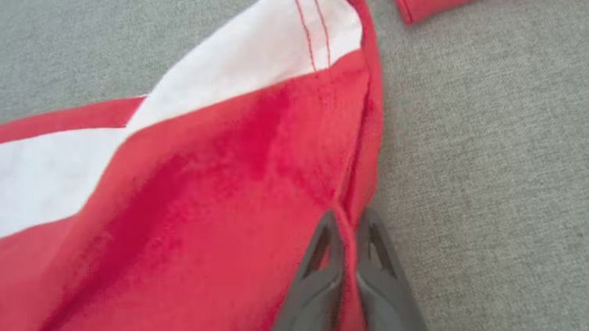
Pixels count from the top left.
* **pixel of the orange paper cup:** not in frame
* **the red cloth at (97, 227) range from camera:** 5.3 in
